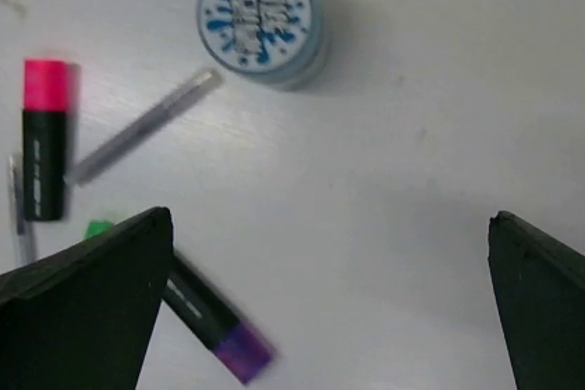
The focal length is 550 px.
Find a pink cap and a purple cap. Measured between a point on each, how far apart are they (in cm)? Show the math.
Pink cap: pixel (48, 82), depth ~ 34.5 cm
Purple cap: pixel (243, 351), depth ~ 34.2 cm
Gap in the image plane ~ 21.0 cm
Depth gap = 34.5 - 34.2 = 0.3 cm
Total distance = sqrt(gap in the image plane**2 + depth gap**2) = sqrt(21.0**2 + 0.3**2) = 21.0 cm
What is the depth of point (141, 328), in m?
0.13
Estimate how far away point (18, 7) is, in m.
0.36
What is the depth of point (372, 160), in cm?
35.1
